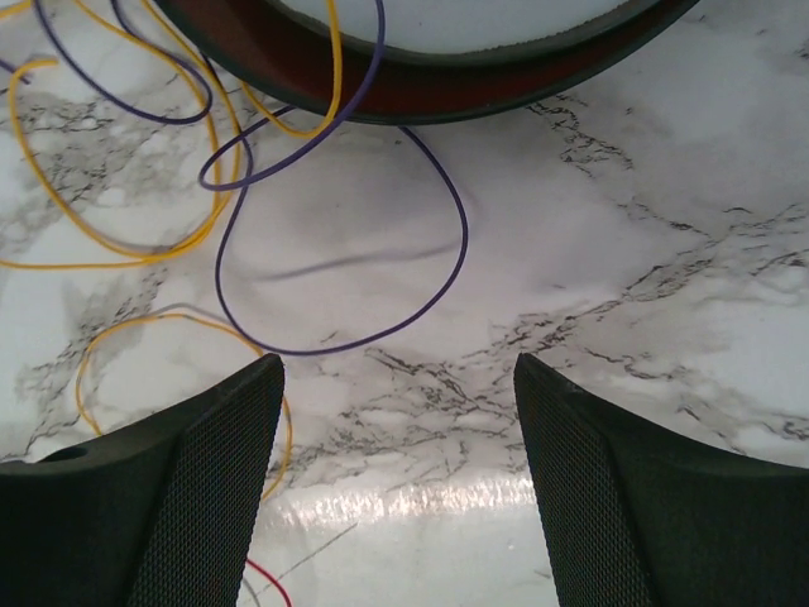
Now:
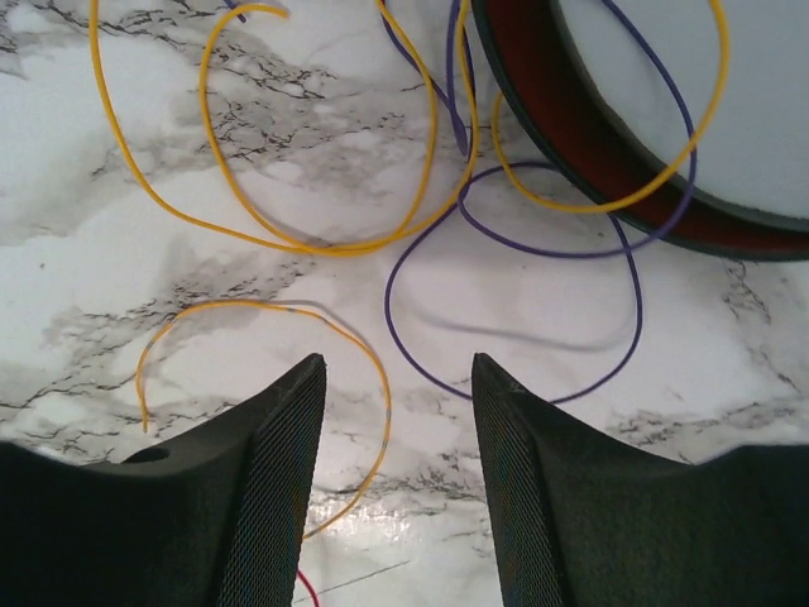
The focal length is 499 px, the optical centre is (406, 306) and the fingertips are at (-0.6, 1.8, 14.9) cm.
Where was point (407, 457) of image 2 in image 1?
[312, 423]
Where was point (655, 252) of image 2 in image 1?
[465, 139]
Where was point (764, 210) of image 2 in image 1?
[509, 44]
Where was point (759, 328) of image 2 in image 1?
[622, 177]
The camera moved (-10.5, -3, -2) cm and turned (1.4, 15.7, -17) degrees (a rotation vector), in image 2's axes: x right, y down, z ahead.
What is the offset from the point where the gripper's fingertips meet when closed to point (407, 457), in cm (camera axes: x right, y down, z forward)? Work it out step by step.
Same point in image 1: (312, 423)
Lens distortion: small
Without the rotation = (312, 423) rotated by (-1.4, -15.7, 17) degrees = (122, 391)
Disparity in x = 122 - 407 = -285 px
Pixels from centre = 122 - 406 = -284 px
Depth = (focal length · move right - pixels from centre · move ahead) / disparity = (499 · (-10.5) - (-284) · (-2)) / (-285) = (-5239.5 - 568) / (-285) = -5807.5 / (-285) = 20.4 cm
Right of the camera = (x - centre x) · depth / focal length = (407 - 406) · 20.4 / 499 = 0.0 cm
Down from the camera = (y - centre y) · depth / focal length = (457 - 306) · 20.4 / 499 = 6.2 cm
Offset = (right, down, depth) - fingertips = (0.0, 6.2, 20.4) - (-0.6, 1.8, 14.9) = (0.6, 4.4, 5.5) cm
If I closed now, would that point be between the fingertips? no
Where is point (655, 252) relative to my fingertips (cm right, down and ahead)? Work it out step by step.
Same point in image 1: (465, 139)
Lens distortion: small
Without the rotation = (465, 139) rotated by (-1.4, -15.7, 17) degrees = (374, 158)
Disparity in x = 374 - 655 = -281 px
Pixels from centre = 374 - 406 = -32 px
Depth = (focal length · move right - pixels from centre · move ahead) / disparity = (499 · (-10.5) - (-32) · (-2)) / (-281) = (-5239.5 - 64) / (-281) = -5303.5 / (-281) = 18.9 cm
Right of the camera = (x - centre x) · depth / focal length = (655 - 406) · 18.9 / 499 = 9.4 cm
Down from the camera = (y - centre y) · depth / focal length = (252 - 306) · 18.9 / 499 = -2.0 cm
Offset = (right, down, depth) - fingertips = (9.4, -2.0, 18.9) - (-0.6, 1.8, 14.9) = (10.0, -3.8, 4.0) cm
If I closed now, would that point be between the fingertips? no
